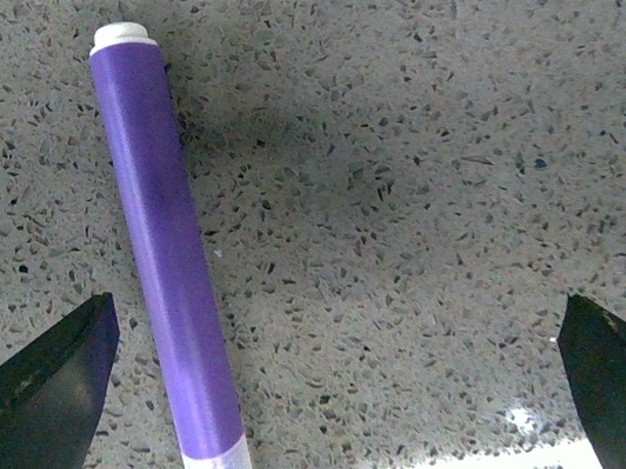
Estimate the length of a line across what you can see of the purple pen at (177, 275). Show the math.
True size ≈ 1.4 cm
Endpoints: (142, 283), (207, 269)
Apparent size = √((207 − 142)² + (283 − 269)²) = 66 px
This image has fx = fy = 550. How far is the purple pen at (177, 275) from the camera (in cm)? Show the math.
Distance from the camera = focal length × true size / apparent size = 550 × 1.4 / 66 = 11.7 cm
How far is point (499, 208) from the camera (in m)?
0.140
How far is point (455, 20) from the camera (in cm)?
13.9
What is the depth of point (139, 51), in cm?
11.9
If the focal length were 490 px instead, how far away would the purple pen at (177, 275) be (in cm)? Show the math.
Distance from the camera = focal length × true size / apparent size = 490 × 1.4 / 66 = 10.4 cm
